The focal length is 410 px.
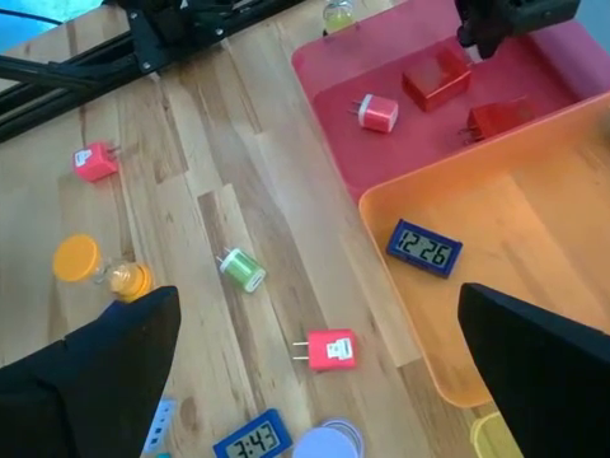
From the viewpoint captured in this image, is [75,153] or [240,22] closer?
[75,153]

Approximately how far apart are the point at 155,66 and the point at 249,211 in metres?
0.251

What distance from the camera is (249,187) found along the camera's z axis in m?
0.464

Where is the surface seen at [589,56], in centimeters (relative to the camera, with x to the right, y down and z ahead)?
(26.3, -15.9, 38.9)

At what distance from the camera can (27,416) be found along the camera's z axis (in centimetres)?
5.1

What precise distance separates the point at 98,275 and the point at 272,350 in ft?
0.600

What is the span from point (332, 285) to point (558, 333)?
13.03 inches

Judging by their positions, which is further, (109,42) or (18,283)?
(109,42)

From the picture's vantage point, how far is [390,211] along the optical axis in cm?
40.7

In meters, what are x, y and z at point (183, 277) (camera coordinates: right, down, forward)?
(-0.131, 0.053, 0.439)

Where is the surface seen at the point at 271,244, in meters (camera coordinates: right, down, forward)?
(-0.036, 0.017, 0.434)

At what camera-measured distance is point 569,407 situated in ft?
0.242

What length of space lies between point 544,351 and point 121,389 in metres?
0.079

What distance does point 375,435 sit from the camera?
0.351 metres

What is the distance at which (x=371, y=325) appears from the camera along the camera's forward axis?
385 mm

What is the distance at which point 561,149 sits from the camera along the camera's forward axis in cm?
40.4

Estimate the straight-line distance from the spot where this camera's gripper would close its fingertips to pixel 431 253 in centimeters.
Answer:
29.6

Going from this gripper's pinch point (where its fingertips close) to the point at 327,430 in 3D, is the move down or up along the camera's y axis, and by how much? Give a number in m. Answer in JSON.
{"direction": "down", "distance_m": 0.151}

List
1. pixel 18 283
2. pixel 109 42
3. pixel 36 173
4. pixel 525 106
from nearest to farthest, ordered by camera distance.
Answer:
pixel 525 106
pixel 18 283
pixel 36 173
pixel 109 42

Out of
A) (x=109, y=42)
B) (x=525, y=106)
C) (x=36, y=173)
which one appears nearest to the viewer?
(x=525, y=106)

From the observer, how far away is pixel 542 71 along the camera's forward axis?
443 mm

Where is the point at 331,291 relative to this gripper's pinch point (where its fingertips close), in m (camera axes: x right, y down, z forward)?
(0.019, 0.043, 0.294)

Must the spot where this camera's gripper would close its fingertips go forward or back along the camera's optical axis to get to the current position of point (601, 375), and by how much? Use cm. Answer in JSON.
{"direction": "back", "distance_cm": 4.2}

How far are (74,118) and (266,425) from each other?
48.0cm

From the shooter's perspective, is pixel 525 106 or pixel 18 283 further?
pixel 18 283

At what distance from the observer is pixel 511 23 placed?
328mm

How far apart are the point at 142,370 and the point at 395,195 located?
32.8 cm
